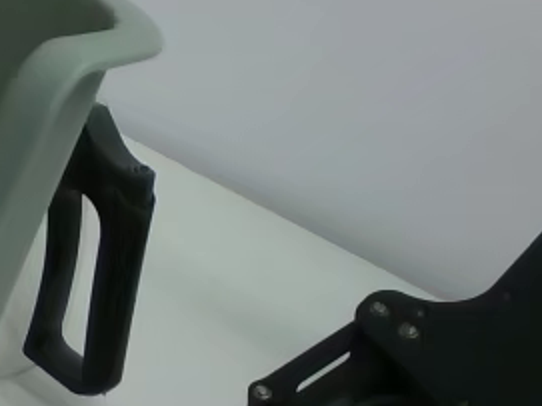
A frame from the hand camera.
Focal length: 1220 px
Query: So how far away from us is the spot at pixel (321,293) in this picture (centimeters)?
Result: 74.7 cm, roughly.
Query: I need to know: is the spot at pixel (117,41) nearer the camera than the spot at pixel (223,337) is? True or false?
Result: True
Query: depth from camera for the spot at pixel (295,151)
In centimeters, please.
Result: That's 86.2 cm.
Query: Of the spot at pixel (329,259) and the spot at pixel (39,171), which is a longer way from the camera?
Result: I'd go with the spot at pixel (329,259).
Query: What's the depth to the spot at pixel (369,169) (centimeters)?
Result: Maybe 85.4 cm.
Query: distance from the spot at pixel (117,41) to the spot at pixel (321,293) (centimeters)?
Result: Looks like 54.0 cm.
